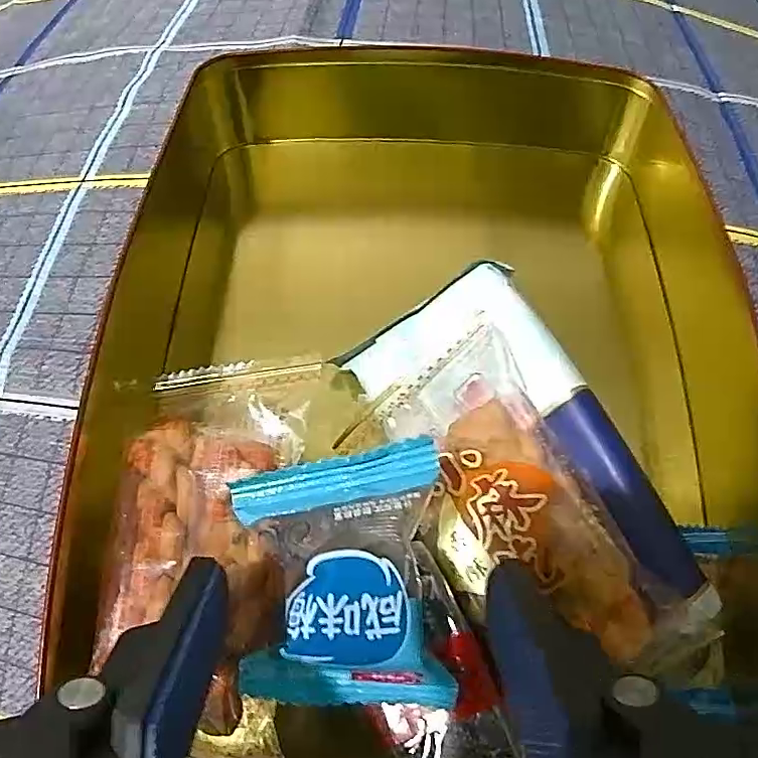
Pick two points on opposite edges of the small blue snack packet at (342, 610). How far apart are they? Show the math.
Physical span ≈ 5.0 cm
Edge pixels: (329, 459), (350, 702)
Apparent span = sqrt((350 - 329)^2 + (702 - 459)^2) = 244 px
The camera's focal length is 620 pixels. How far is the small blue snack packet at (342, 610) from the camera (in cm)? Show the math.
Depth = focal length * physical span / apparent span = 620 * 5.0 / 244 = 12.7 cm
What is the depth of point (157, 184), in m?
0.174
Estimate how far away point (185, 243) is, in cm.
20.3
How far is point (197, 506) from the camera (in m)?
0.136
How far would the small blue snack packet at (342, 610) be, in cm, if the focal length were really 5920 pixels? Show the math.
Depth = focal length * physical span / apparent span = 5920 * 5.0 / 244 = 121.3 cm
